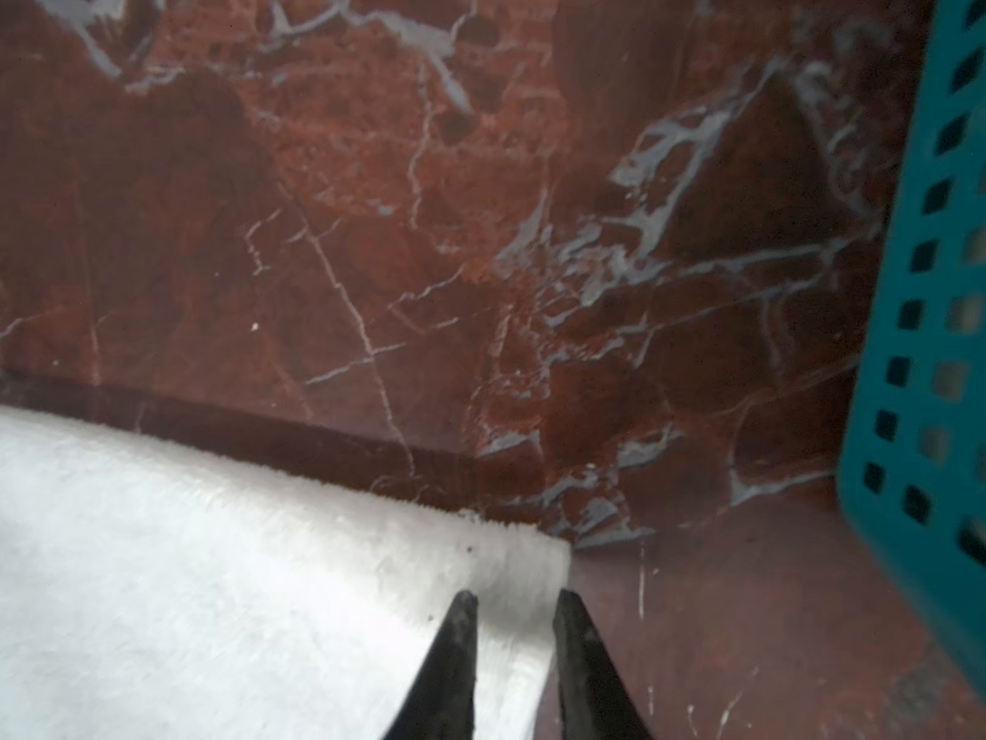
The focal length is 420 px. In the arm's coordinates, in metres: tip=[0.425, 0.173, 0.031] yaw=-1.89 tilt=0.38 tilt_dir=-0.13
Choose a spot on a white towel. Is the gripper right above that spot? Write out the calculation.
White towel: pixel (171, 592)
Going straight down, the gripper lands at: (512, 573)
Offset right in the image ≈ -0.092 m
Offset up in the image ≈ -0.006 m
Image right, in the arm's axes = (cos(yaw), sin(yaw)) = (cos(-1.89), sin(-1.89)) = (-0.314, -0.949)
Image up, in the arm's axes = (-sin(yaw), cos(yaw)) = (0.949, -0.314)
Move = offset right × image right + offset up × image up = -0.092 × (-0.314, -0.949) + (-0.006) × (0.949, -0.314) = (0.023, 0.089) m
New position = tip + move = (0.425, 0.173) + (0.023, 0.089) = (0.448, 0.262) m
Length of the move = √(0.023² + 0.089²) = 0.092 m
Lined up (within 0.02 m)? 0.092 ≥ 0.02, so no
